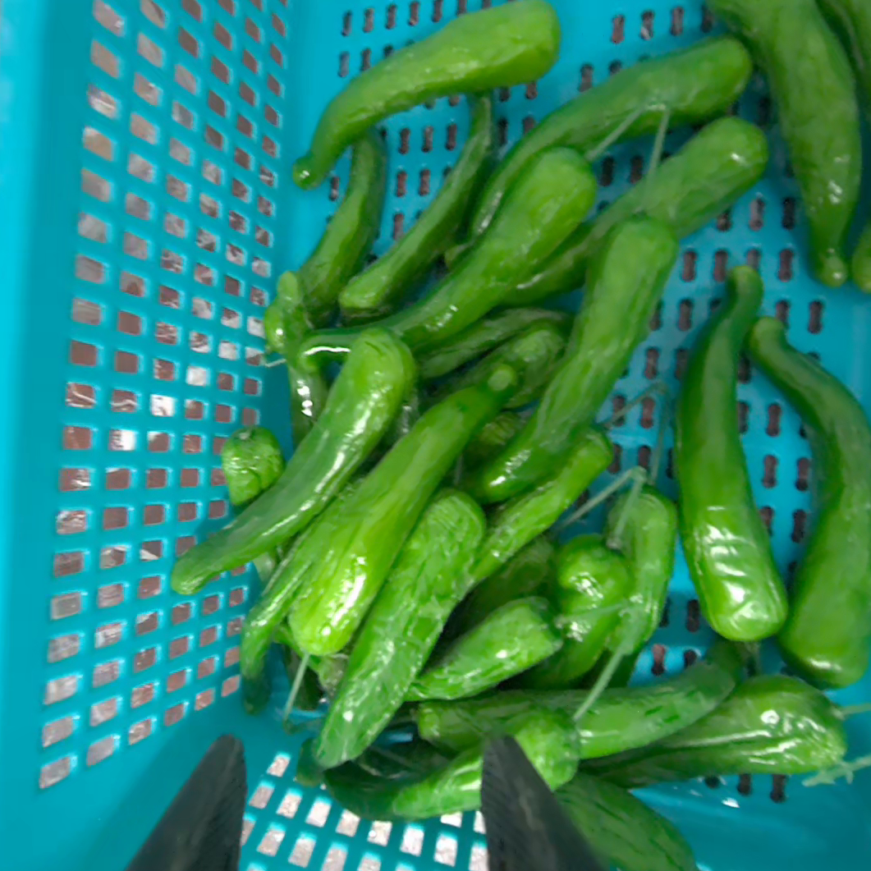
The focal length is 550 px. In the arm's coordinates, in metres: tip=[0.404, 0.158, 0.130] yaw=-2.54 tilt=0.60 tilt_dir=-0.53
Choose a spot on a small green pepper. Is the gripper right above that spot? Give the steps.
Small green pepper: at (743, 598)
Where the gripper would land: (424, 664)
Gap right in the picture ≈ 0.085 m
Gap up in the picture ≈ 0.017 m
Picture right, in the arm's axes = (cos(yaw), sin(yaw)) = (cos(-2.54), sin(-2.54)) = (-0.824, -0.566)
Picture up, in the arm's axes = (-sin(yaw), cos(yaw)) = (0.566, -0.824)
Move = gap right × picture right + gap up × picture up = 0.085 × (-0.824, -0.566) + 0.017 × (0.566, -0.824) = (-0.060, -0.062) m
Goal = tip + move = (0.404, 0.158) + (-0.060, -0.062) = (0.344, 0.096) m
Distance to move = √((-0.060)² + (-0.062)²) = 0.086 m
Lined up (within 0.02 m)? 0.086 ≥ 0.02, so no
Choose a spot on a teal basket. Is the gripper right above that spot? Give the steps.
Teal basket: at (168, 71)
Where the gripper would land: (424, 664)
Gap right in the picture ≈ -0.076 m
Gap up in the picture ≈ 0.163 m
Picture right, in the arm's axes = (cos(yaw), sin(yaw)) = (cos(-2.54), sin(-2.54)) = (-0.824, -0.566)
Picture up, in the arm's axes = (-sin(yaw), cos(yaw)) = (0.566, -0.824)
Move = gap right × picture right + gap up × picture up = -0.076 × (-0.824, -0.566) + 0.163 × (0.566, -0.824) = (0.155, -0.091) m
Goal = tip + move = (0.404, 0.158) + (0.155, -0.091) = (0.559, 0.067) m
Distance to move = √(0.155² + (-0.091)²) = 0.180 m
Lined up (within 0.02 m)? 0.180 ≥ 0.02, so no
